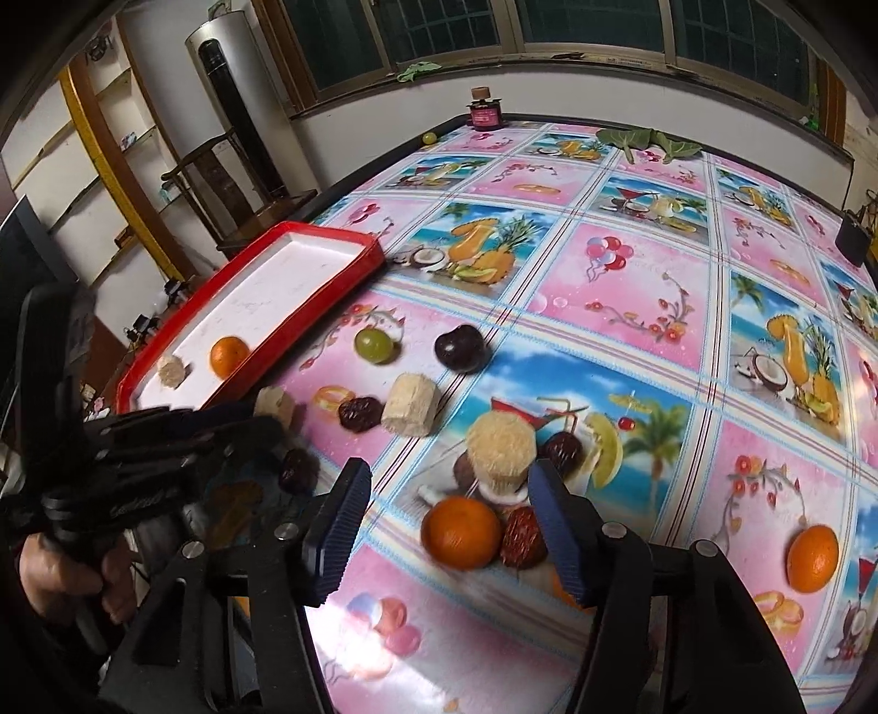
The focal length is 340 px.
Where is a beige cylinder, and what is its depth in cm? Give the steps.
Pixel: (499, 450)
Endpoints: (465, 452), (536, 452)
Size in the image = 536 - 465 = 71 px
Real size ≈ 3.0 cm
Distance from the camera = focal length × real size / size in the image = 340 × 3.0 / 71 = 14.4 cm
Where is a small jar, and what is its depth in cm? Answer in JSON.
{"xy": [486, 112], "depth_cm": 47.7}
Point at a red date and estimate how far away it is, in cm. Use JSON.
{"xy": [523, 539], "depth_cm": 12.9}
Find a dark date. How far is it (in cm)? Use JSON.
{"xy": [296, 469], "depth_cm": 17.4}
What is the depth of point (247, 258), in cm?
35.1
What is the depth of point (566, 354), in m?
0.197
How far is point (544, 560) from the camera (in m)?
0.135
